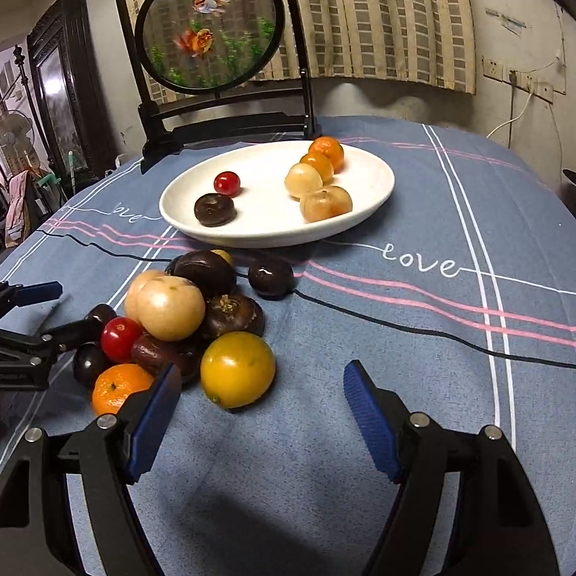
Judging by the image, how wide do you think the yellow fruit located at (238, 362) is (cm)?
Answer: Around 4.0 centimetres
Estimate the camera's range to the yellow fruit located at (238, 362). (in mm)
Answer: Around 128 millimetres
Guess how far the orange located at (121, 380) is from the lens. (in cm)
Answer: Around 12.9 centimetres
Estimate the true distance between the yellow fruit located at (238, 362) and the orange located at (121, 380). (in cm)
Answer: Around 6.6 centimetres
